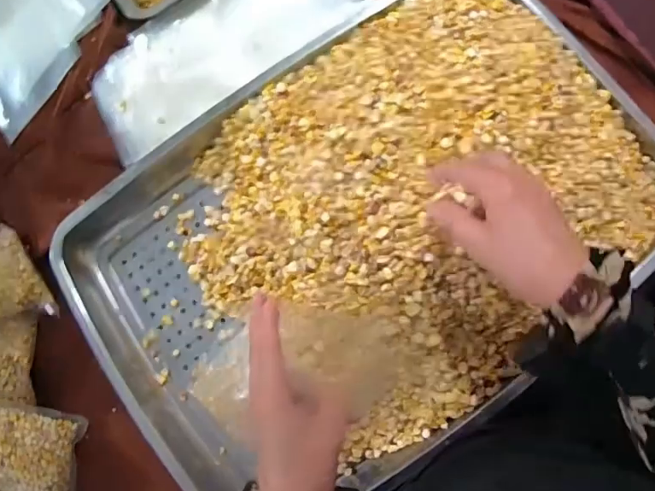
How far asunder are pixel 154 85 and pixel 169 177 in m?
0.107

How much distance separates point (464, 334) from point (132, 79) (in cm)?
44.6

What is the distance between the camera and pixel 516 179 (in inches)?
12.72

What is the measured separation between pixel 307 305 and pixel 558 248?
0.784 feet

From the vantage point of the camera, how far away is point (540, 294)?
11.59 inches

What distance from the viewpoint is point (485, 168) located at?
0.335 metres

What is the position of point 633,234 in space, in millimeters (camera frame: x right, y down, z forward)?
(286, -1, 438)

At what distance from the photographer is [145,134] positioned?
545 mm

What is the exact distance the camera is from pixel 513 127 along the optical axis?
44.5 cm

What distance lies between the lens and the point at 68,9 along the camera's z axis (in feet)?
1.957

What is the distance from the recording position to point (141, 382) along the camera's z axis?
1.671 feet

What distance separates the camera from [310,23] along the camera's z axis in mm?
550

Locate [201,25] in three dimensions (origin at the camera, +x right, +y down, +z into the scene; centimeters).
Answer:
(-15.4, -23.9, 55.4)

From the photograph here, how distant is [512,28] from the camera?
0.474m

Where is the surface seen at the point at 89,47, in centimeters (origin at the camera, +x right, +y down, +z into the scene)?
(-31.8, -22.7, 59.3)
